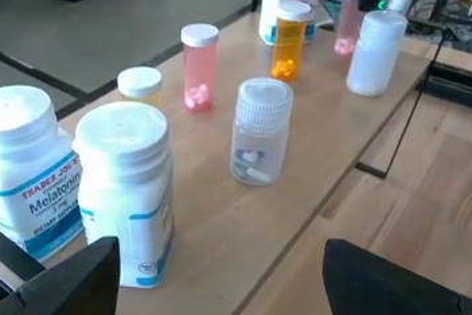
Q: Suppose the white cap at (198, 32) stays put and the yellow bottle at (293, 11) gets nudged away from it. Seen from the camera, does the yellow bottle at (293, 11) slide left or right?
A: right
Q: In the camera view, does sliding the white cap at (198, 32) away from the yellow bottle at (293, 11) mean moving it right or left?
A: left
